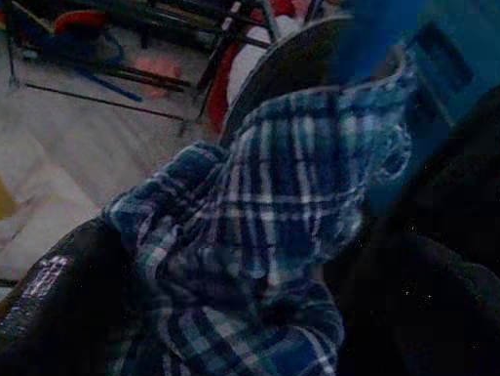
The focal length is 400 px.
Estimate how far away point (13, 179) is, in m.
0.876
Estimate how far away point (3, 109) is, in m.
0.970
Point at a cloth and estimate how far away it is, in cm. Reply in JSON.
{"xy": [224, 359], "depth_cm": 7.5}
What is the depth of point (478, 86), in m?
0.484
